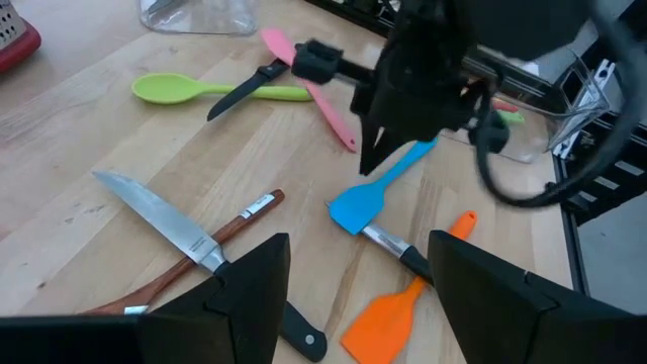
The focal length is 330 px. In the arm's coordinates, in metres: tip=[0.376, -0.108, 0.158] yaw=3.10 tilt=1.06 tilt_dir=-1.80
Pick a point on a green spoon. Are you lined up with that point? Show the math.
Green spoon: at (167, 89)
Spot straight below the gripper: (268, 348)
Gap right in the image ≈ -0.135 m
Gap up in the image ≈ 0.235 m
Image right, in the arm's axes = (cos(yaw), sin(yaw)) = (cos(3.10), sin(3.10)) = (-0.999, 0.042)
Image up, in the arm's axes = (-sin(yaw), cos(yaw)) = (-0.042, -0.999)
Move = gap right × image right + gap up × image up = -0.135 × (-0.999, 0.042) + 0.235 × (-0.042, -0.999) = (0.125, -0.240) m
Target = tip + move = (0.376, -0.108) + (0.125, -0.240) = (0.501, -0.348) m
Distance to move = √(0.125² + (-0.240)²) = 0.271 m
Lined up (within 0.02 m)? 0.271 ≥ 0.02, so no
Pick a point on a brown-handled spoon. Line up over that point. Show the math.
Brown-handled spoon: at (140, 298)
Spot straight below the gripper: (268, 348)
Gap right in the image ≈ -0.091 m
Gap up in the image ≈ 0.024 m
Image right, in the arm's axes = (cos(yaw), sin(yaw)) = (cos(3.10), sin(3.10)) = (-0.999, 0.042)
Image up, in the arm's axes = (-sin(yaw), cos(yaw)) = (-0.042, -0.999)
Move = gap right × image right + gap up × image up = -0.091 × (-0.999, 0.042) + 0.024 × (-0.042, -0.999) = (0.090, -0.028) m
Target = tip + move = (0.376, -0.108) + (0.090, -0.028) = (0.466, -0.136) m
Distance to move = √(0.090² + (-0.028)²) = 0.094 m
Lined up already (within 0.02 m)? 0.094 ≥ 0.02, so no
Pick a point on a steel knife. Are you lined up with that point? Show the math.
Steel knife: at (180, 231)
Spot straight below the gripper: (268, 348)
Gap right in the image ≈ -0.077 m
Gap up in the image ≈ 0.073 m
Image right, in the arm's axes = (cos(yaw), sin(yaw)) = (cos(3.10), sin(3.10)) = (-0.999, 0.042)
Image up, in the arm's axes = (-sin(yaw), cos(yaw)) = (-0.042, -0.999)
Move = gap right × image right + gap up × image up = -0.077 × (-0.999, 0.042) + 0.073 × (-0.042, -0.999) = (0.074, -0.076) m
Target = tip + move = (0.376, -0.108) + (0.074, -0.076) = (0.450, -0.184) m
Distance to move = √(0.074² + (-0.076)²) = 0.106 m
Lined up (within 0.02 m)? 0.106 ≥ 0.02, so no
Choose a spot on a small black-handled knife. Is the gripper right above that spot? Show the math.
Small black-handled knife: at (266, 74)
Spot straight below the gripper: (268, 348)
Gap right in the image ≈ -0.040 m
Gap up in the image ≈ 0.290 m
Image right, in the arm's axes = (cos(yaw), sin(yaw)) = (cos(3.10), sin(3.10)) = (-0.999, 0.042)
Image up, in the arm's axes = (-sin(yaw), cos(yaw)) = (-0.042, -0.999)
Move = gap right × image right + gap up × image up = -0.040 × (-0.999, 0.042) + 0.290 × (-0.042, -0.999) = (0.028, -0.291) m
Target = tip + move = (0.376, -0.108) + (0.028, -0.291) = (0.404, -0.399) m
Distance to move = √(0.028² + (-0.291)²) = 0.292 m
Lined up (within 0.02 m)? 0.292 ≥ 0.02, so no
